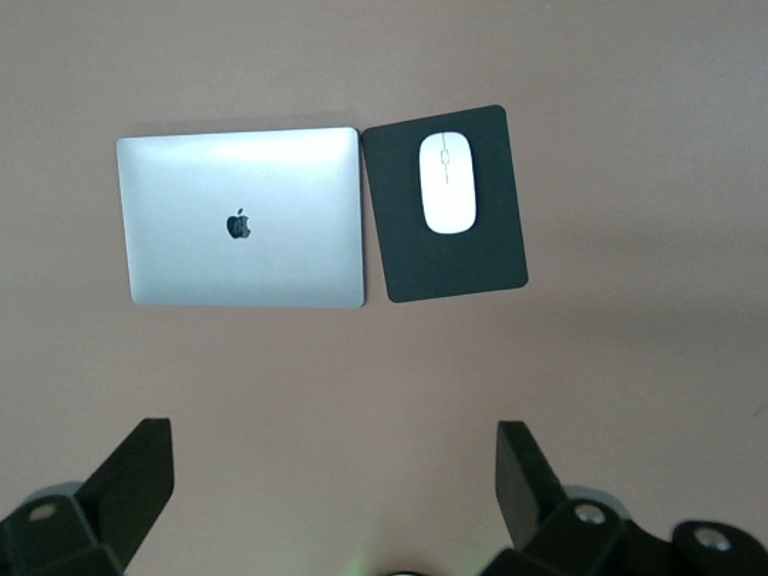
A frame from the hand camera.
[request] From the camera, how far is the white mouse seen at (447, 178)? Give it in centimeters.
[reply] 61.0 centimeters.
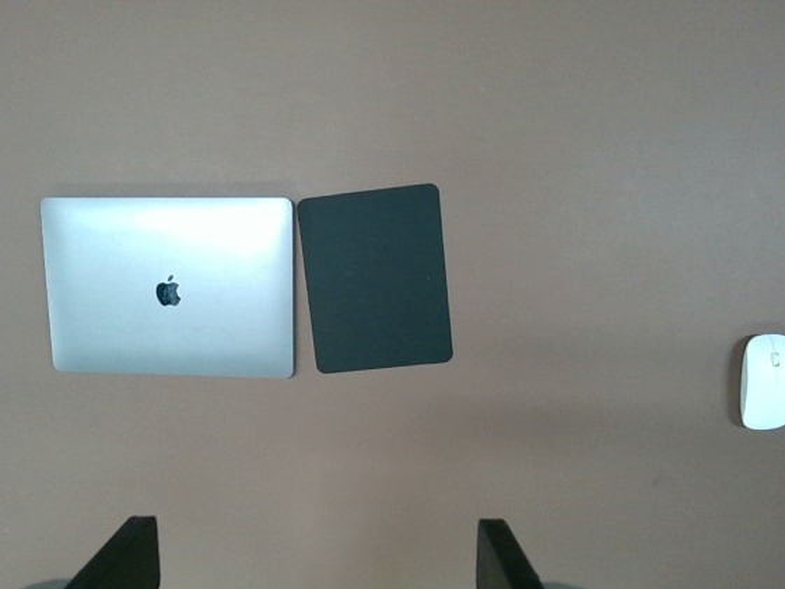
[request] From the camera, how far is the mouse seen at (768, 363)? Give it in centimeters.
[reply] 60.4 centimeters.
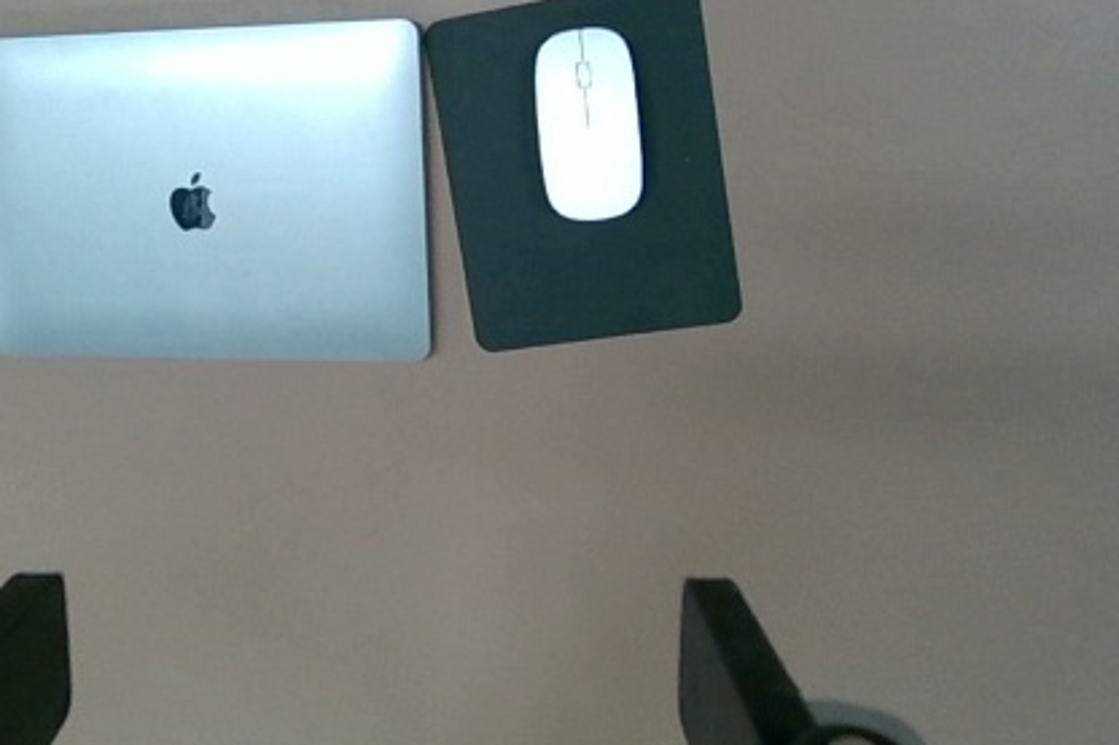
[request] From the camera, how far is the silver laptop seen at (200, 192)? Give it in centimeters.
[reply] 66.2 centimeters.
